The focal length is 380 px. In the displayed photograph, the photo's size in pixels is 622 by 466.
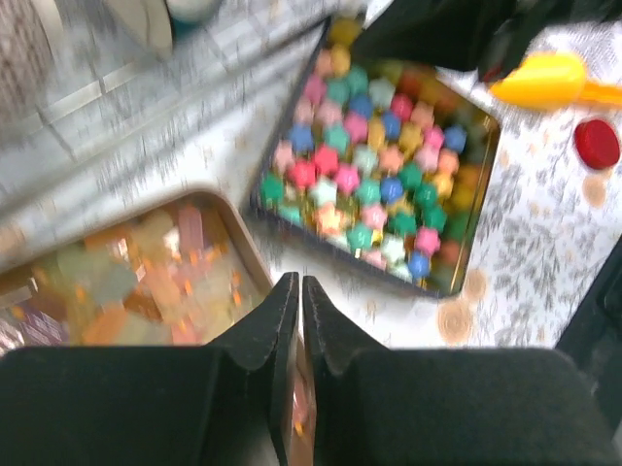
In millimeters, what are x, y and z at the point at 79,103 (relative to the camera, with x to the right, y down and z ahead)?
(-152, -90, 256)

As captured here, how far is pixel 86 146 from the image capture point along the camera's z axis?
25.4 cm

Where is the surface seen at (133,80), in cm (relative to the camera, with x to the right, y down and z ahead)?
(-12.2, -11.2, 27.1)

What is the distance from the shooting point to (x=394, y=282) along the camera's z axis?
11.03 inches

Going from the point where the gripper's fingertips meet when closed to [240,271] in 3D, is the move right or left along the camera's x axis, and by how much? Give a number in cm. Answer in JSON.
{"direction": "left", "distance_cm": 4.4}

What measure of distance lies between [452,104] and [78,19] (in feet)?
0.98

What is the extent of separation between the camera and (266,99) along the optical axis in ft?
1.01

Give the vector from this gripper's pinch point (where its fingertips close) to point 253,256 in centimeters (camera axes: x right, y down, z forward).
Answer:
(-3.2, -0.4, 10.6)

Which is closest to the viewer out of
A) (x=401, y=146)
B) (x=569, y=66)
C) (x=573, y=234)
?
(x=401, y=146)

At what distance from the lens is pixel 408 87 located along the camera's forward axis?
33.1 cm

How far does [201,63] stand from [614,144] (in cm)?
48.0

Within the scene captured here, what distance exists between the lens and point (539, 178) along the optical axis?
0.41 m

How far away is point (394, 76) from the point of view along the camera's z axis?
327 millimetres

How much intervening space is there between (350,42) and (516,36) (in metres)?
0.14

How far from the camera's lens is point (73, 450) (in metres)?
0.03

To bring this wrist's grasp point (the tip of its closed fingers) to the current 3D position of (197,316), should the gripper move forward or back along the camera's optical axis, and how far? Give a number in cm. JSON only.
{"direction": "forward", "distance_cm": 11.0}

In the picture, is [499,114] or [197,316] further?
[499,114]

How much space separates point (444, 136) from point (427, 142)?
0.92 inches

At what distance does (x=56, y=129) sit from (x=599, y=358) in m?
0.55

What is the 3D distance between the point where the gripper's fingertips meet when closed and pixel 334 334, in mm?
64

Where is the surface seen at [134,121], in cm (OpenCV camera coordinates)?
(-11.9, -8.1, 26.7)

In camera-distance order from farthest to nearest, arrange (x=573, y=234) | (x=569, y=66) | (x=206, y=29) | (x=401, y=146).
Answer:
(x=573, y=234), (x=569, y=66), (x=401, y=146), (x=206, y=29)

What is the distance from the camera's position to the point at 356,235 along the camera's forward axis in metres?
0.30

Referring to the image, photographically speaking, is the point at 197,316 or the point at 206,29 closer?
the point at 197,316

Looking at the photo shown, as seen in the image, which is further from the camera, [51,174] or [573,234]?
[573,234]

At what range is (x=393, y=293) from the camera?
32.4 cm

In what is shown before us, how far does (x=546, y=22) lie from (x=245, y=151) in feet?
0.67
